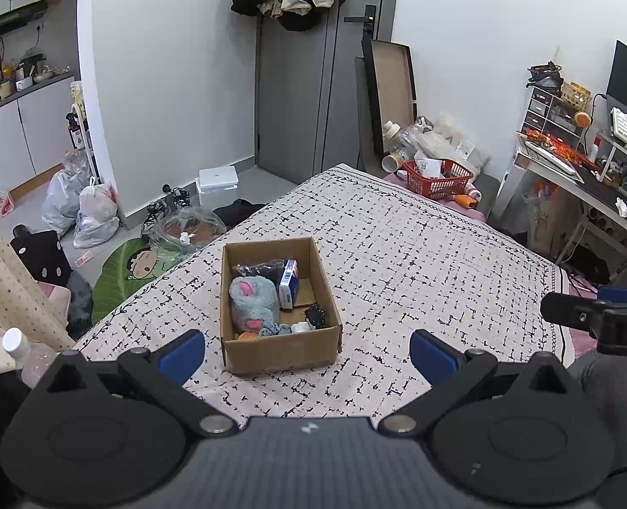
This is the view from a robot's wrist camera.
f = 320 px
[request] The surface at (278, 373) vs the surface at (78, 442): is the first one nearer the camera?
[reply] No
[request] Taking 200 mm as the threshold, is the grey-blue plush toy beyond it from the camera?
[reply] Yes
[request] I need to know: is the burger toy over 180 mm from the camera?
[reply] Burger toy not visible
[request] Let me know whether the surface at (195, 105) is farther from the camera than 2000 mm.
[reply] No
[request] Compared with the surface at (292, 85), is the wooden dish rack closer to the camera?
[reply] No wooden dish rack visible
